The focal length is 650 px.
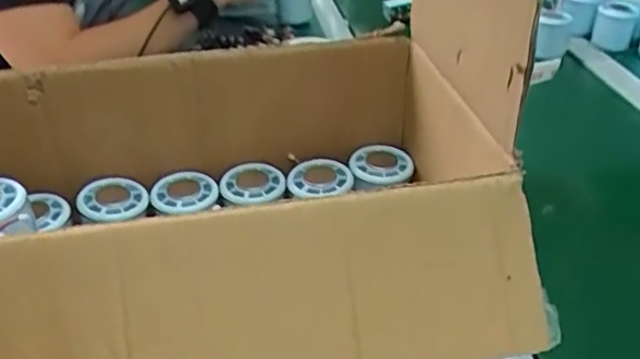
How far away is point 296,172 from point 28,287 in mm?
275

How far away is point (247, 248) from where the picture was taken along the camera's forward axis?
359 mm

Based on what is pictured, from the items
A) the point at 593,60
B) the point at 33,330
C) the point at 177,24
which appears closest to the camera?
the point at 33,330

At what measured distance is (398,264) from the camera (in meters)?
0.362

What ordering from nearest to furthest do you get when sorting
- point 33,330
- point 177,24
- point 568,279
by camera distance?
point 33,330, point 568,279, point 177,24

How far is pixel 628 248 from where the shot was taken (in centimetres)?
71.3

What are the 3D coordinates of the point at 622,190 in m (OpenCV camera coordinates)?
(0.414, 0.016, 0.890)

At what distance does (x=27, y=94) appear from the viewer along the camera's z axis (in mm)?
514

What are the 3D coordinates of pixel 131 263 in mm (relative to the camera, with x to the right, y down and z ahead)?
(-102, 45, 350)

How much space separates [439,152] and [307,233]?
0.234 metres

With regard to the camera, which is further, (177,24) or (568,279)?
(177,24)

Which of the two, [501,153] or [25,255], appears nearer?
[25,255]

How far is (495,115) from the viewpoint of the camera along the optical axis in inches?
18.21

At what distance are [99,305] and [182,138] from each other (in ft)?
0.889

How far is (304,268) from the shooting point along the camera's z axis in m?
0.364

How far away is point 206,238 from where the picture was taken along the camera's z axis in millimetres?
358

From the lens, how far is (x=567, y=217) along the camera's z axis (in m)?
0.658

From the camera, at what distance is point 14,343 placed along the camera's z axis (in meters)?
0.331

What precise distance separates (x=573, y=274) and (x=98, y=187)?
0.496 metres

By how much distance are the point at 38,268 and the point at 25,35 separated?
525 millimetres

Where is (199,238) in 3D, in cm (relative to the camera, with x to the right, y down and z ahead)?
(-6.6, 3.3, 35.7)

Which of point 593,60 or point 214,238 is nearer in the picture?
point 214,238

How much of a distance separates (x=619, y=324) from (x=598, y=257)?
102mm
